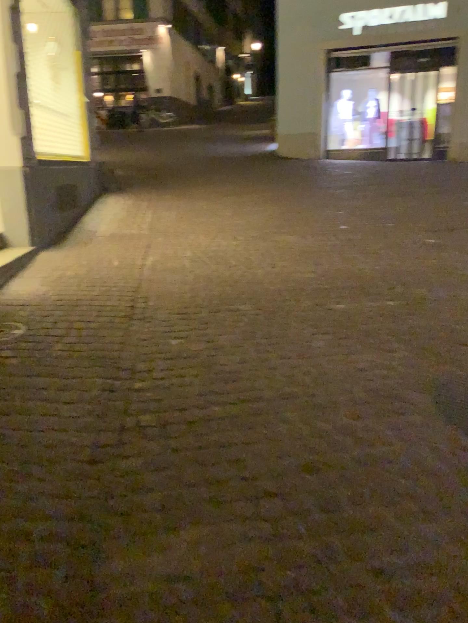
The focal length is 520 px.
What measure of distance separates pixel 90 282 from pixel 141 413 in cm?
200

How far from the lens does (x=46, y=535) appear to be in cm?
173

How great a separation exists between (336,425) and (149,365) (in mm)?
1125

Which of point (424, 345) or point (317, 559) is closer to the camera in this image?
point (317, 559)

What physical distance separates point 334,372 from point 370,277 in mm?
1678

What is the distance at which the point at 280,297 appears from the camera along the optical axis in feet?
12.7

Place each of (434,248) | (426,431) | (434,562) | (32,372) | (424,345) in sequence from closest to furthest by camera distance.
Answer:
(434,562) < (426,431) < (32,372) < (424,345) < (434,248)

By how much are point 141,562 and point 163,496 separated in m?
0.30

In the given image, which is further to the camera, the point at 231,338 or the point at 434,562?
the point at 231,338

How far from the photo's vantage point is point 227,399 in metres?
2.55

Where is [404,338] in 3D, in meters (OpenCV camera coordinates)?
(1.05, 0.21, 3.15)

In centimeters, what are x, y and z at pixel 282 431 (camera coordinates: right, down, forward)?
(22, 56, 229)

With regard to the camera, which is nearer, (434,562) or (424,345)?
(434,562)

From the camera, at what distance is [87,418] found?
239 cm

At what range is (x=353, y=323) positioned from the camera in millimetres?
3373

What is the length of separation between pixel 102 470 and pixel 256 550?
0.72 m

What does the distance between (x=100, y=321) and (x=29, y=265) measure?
60.1 inches

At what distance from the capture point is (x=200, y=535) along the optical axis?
1733mm

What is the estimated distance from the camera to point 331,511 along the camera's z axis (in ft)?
6.00

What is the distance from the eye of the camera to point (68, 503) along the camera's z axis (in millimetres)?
1873

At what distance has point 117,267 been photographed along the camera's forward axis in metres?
4.55

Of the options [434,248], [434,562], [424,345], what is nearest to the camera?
[434,562]

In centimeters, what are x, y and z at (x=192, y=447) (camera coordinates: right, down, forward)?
(-17, 61, 219)
